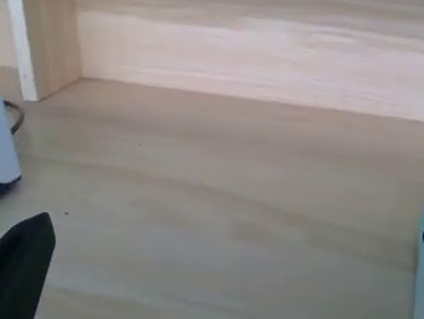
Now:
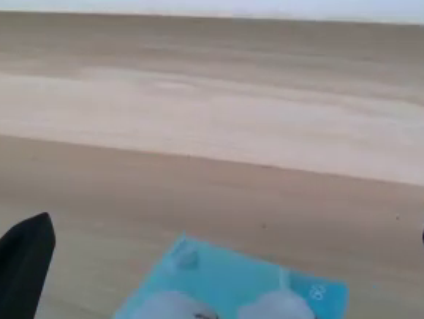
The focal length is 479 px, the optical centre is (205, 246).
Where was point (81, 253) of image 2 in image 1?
[299, 182]
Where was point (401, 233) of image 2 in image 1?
out of view
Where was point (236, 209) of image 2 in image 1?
[415, 152]
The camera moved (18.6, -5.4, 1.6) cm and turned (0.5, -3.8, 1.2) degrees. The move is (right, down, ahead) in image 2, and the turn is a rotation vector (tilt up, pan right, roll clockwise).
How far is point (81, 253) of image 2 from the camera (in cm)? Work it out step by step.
Same point in image 1: (299, 182)
Lens distortion: small
With the camera's turn undone = (299, 182) rotated by (-0.5, 3.8, -1.2) degrees = (331, 183)
Disparity in x = 331 − 81 = 250 px
Pixels from centre = 331 − 205 = 126 px
Depth = (focal length × move right − pixels from centre × move ahead) / disparity = (479 × 18.6 − 126 × 1.6) / 250 = (8909.4 − 201.6) / 250 = 8707.8 / 250 = 34.8 cm
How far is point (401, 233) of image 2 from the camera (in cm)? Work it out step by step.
Same point in image 1: out of view, so can't triangulate
Depth ≈ 35.0 cm
